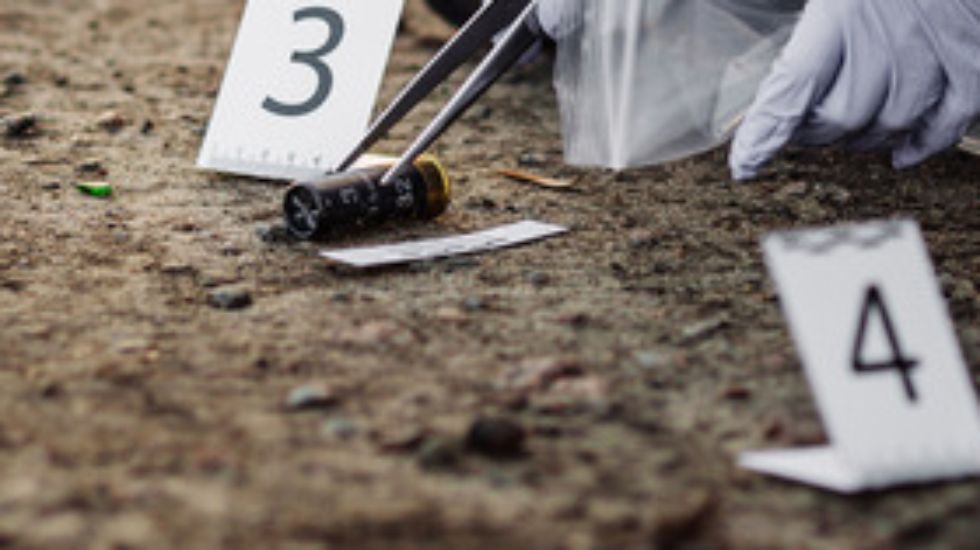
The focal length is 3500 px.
Do you think the metal tweezers at (463, 47) or the small white card at (876, 362) is closer to the camera? Reply in plain English.
Answer:
The small white card is closer.
Let me know the depth of the clear plastic evidence bag at (743, 12). No need to be exact. Reply in plain English.
Answer:
4 feet from the camera.
